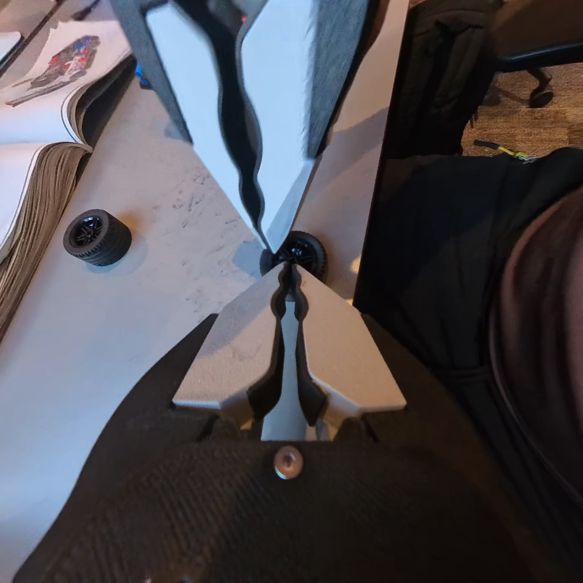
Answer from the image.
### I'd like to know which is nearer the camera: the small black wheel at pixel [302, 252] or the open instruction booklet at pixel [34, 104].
The small black wheel.

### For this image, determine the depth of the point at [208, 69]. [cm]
8.7 cm.

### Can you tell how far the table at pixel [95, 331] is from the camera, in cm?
18.9 cm.

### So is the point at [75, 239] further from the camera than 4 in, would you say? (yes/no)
Yes.

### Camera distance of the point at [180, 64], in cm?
8.9 cm.

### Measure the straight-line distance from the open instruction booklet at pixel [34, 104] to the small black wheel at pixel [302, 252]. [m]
0.336 m.

